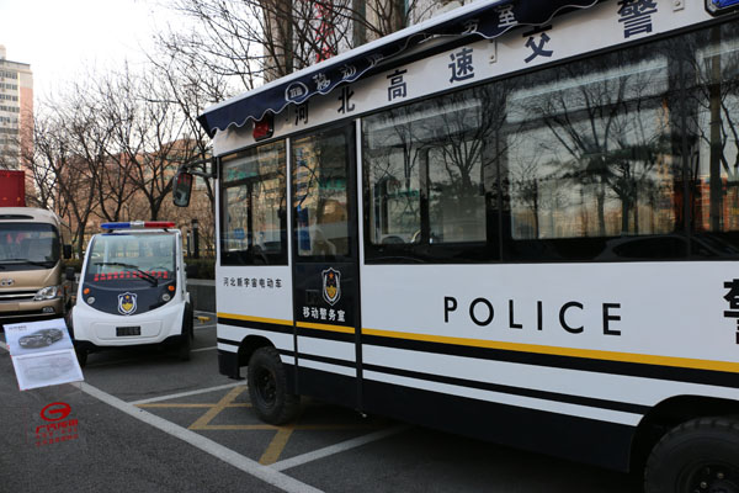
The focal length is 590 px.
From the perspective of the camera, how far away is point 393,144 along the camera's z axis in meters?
4.12

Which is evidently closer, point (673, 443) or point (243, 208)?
point (673, 443)

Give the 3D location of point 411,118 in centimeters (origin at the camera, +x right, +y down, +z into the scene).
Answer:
(29, -87, 398)

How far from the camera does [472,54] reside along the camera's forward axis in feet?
11.8

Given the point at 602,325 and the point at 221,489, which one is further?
the point at 221,489

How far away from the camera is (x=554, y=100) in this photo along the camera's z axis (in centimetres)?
322

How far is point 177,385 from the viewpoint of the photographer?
23.7ft

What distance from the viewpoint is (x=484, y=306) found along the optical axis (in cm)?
351

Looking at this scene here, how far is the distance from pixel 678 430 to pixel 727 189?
115 centimetres

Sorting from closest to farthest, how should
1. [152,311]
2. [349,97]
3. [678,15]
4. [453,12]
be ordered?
[678,15], [453,12], [349,97], [152,311]

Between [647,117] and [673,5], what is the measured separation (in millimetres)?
521

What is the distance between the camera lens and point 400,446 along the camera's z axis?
15.6ft

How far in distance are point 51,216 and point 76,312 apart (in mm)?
6047

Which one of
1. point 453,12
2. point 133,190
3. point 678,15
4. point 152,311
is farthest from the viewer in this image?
point 133,190

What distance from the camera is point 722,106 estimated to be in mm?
2662

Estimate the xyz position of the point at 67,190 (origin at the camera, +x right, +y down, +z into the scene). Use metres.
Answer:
(-13.37, -2.48, 25.91)

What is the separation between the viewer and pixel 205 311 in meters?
14.9

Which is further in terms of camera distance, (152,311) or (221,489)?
(152,311)

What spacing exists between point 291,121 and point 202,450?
2.83 metres

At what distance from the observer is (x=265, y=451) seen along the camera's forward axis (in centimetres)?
470

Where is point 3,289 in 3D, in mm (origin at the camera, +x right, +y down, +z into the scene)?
(-7172, 832, 11469)

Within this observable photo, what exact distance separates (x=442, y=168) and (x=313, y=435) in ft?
8.83

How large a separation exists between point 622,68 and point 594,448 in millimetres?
1961
